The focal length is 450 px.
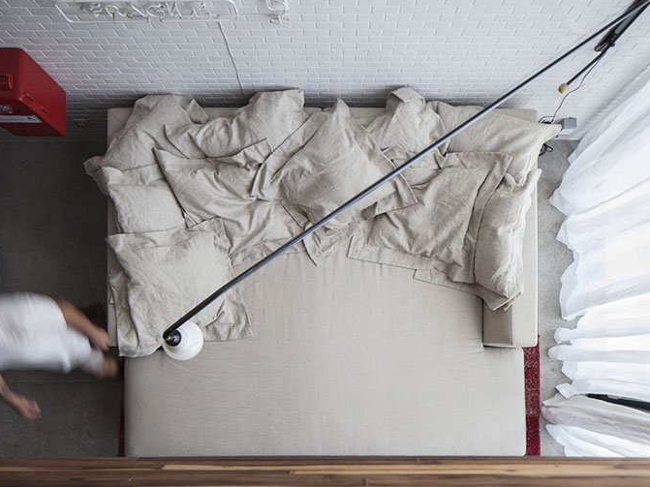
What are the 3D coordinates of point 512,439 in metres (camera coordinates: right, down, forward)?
(0.86, 0.90, 2.05)

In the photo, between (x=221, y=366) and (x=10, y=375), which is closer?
(x=221, y=366)

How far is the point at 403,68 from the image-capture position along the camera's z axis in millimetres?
1974

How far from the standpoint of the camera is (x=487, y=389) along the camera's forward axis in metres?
2.06

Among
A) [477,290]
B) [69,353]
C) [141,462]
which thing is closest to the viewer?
[141,462]

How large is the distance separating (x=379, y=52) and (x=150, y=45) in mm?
937

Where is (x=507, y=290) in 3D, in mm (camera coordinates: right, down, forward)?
(790, 206, 1937)

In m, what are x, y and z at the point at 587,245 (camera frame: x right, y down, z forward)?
(1.38, 0.01, 2.34)

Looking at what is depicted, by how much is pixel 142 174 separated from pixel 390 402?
1.51 meters

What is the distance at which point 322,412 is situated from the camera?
2034 millimetres

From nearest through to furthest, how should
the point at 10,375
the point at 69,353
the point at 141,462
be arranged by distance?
the point at 141,462
the point at 69,353
the point at 10,375

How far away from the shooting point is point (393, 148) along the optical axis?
204 centimetres

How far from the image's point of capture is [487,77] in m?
2.01

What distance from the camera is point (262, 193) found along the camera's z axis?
2.05 m

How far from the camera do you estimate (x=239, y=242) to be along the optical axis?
6.90 ft

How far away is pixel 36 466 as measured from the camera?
4.25 feet

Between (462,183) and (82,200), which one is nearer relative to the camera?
(462,183)

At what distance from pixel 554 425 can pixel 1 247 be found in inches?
130

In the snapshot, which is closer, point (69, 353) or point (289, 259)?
point (69, 353)

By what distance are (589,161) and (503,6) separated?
1052 mm

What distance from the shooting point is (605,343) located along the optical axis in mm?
2098

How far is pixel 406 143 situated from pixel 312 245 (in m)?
0.63

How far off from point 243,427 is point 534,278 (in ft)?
4.89
